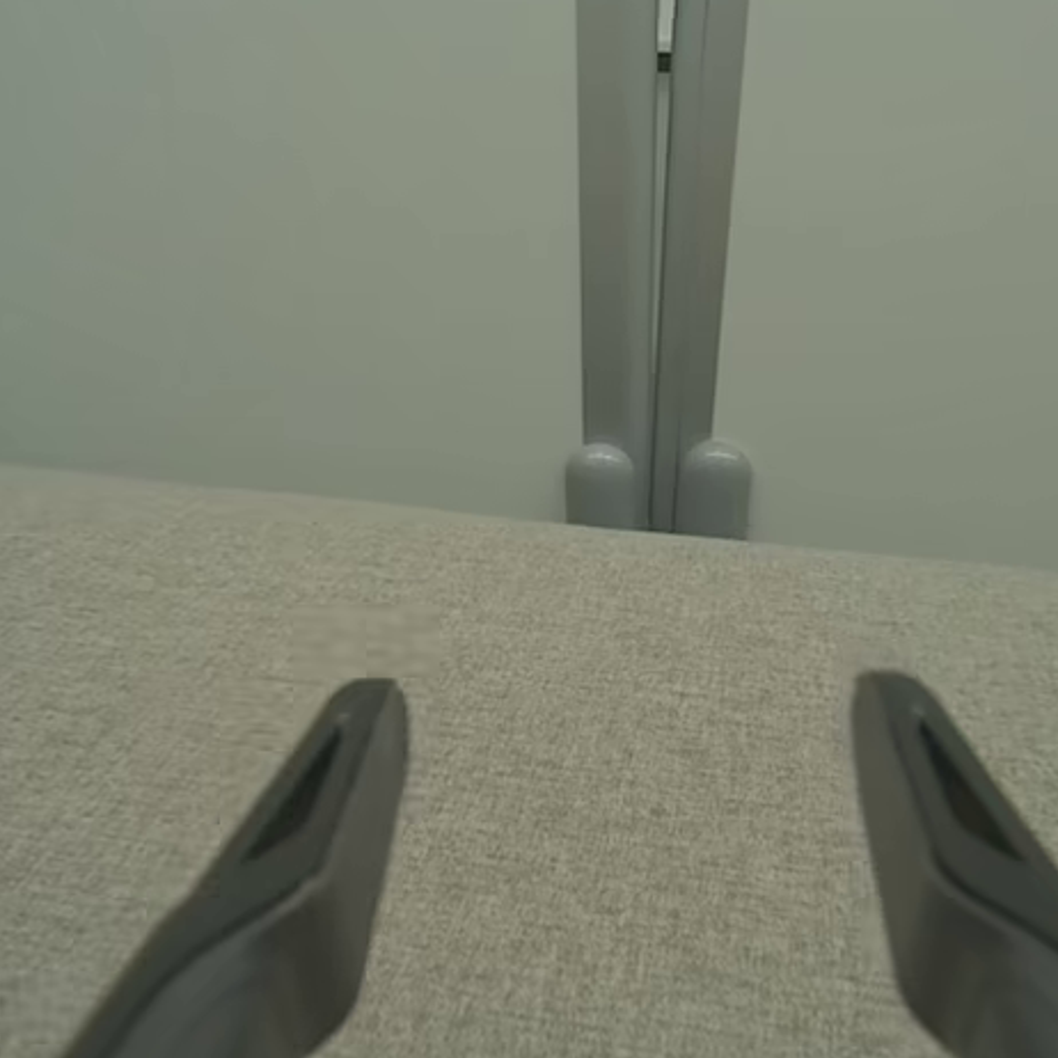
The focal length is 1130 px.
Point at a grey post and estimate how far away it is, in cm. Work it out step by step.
Pixel: (662, 143)
Opposite edges: (579, 166), (737, 168)
Span in pixels = sqrt((737 - 579)**2 + (168 - 166)**2) = 158 px
Physical span ~ 7.0 cm
Distance from the camera = focal length * physical span / span in pixels = 1130 * 7.0 / 158 = 50.1 cm
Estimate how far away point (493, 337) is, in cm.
55.6
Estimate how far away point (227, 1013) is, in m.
0.074
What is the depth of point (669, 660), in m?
0.253
